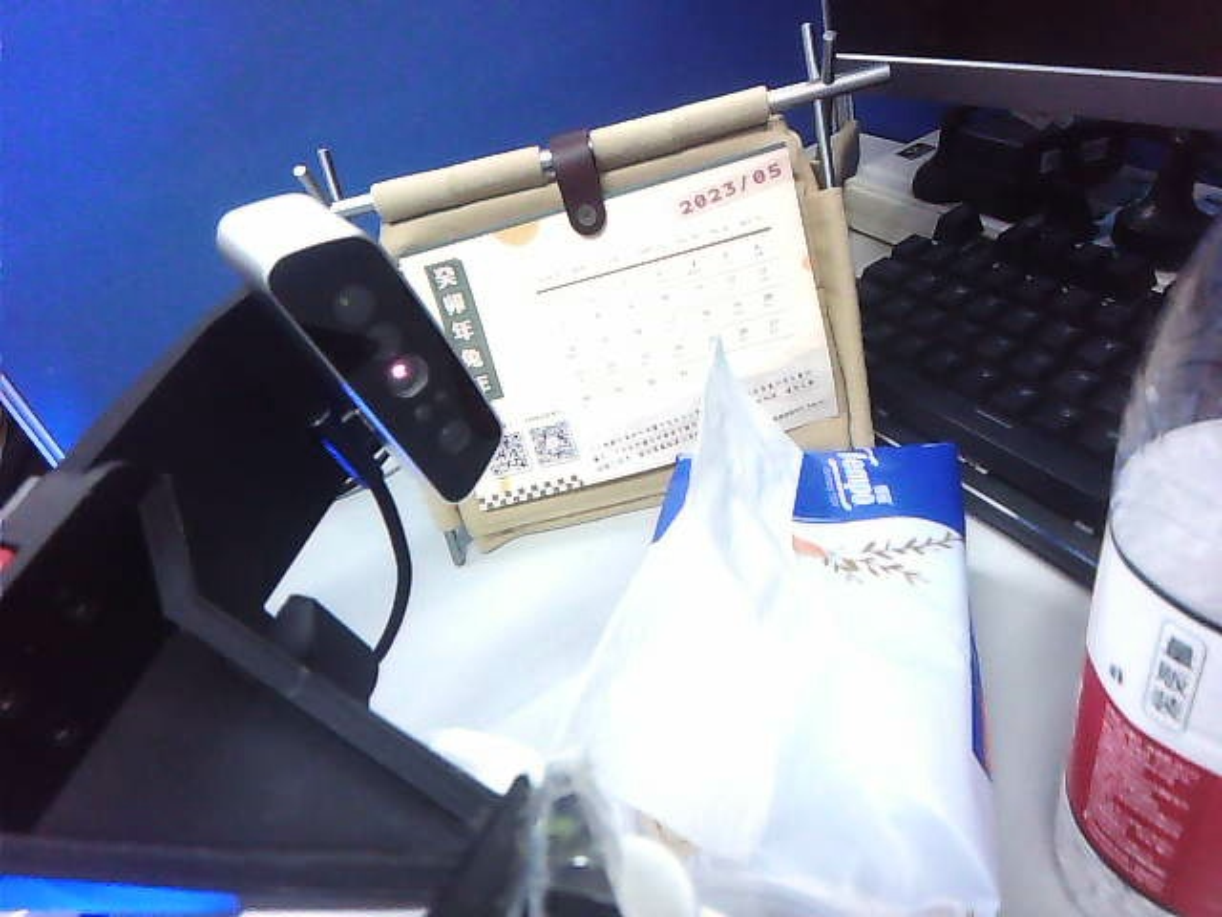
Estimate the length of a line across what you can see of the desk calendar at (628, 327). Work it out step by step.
True size ≈ 9.8 cm
Endpoints: (600, 234), (668, 461)
Size in pixels = √((668 - 600)² + (461 - 234)²) = 237 px
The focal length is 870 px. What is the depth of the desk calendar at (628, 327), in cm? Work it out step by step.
Distance = focal length · true size / size in pixels = 870 · 9.8 / 237 = 36.0 cm
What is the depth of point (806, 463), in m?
0.281
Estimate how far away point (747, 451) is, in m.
0.263
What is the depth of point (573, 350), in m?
0.358
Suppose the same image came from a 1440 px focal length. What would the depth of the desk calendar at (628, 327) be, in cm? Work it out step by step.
Distance = focal length · true size / size in pixels = 1440 · 9.8 / 237 = 59.5 cm
